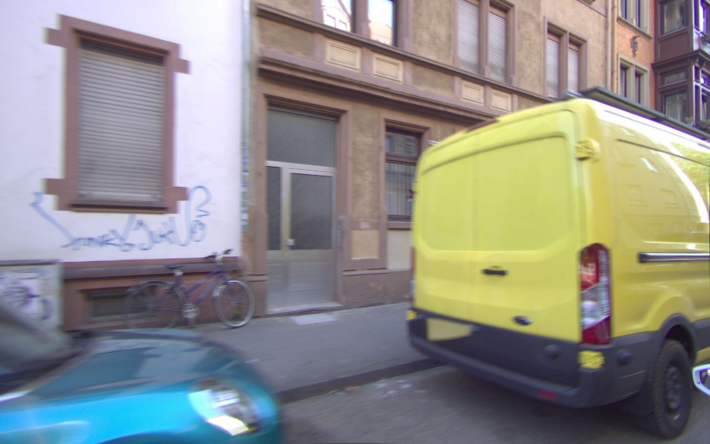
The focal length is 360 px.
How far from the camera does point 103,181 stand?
4999mm

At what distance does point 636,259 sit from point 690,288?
39.0 inches

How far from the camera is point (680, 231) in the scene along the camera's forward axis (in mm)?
3049

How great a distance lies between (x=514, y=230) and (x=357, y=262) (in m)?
4.26

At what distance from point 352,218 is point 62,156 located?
430 centimetres

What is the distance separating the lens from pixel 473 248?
10.1 feet

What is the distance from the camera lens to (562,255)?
97.3 inches

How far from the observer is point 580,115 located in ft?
8.15

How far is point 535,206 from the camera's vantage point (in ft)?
8.78

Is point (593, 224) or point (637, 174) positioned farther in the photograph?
point (637, 174)

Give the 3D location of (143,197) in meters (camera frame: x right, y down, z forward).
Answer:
(-3.08, -0.38, 5.22)

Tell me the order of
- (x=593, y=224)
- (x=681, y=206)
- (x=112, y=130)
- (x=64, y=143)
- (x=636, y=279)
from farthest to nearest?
(x=112, y=130) → (x=64, y=143) → (x=681, y=206) → (x=636, y=279) → (x=593, y=224)

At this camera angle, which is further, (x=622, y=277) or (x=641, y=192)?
(x=641, y=192)

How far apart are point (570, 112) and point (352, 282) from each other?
4.82 meters

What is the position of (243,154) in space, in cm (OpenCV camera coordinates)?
(-180, -106, 572)

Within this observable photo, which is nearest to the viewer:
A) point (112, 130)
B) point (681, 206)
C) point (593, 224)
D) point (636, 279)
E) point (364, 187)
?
point (593, 224)

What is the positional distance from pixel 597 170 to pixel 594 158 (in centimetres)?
8

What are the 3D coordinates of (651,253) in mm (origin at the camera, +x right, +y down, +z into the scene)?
(2151, 205, 2670)

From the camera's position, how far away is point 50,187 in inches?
179

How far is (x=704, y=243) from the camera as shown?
3.28 m

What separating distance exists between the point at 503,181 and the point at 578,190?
1.83ft

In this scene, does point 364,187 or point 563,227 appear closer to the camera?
point 563,227

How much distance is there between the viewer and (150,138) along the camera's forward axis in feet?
17.5
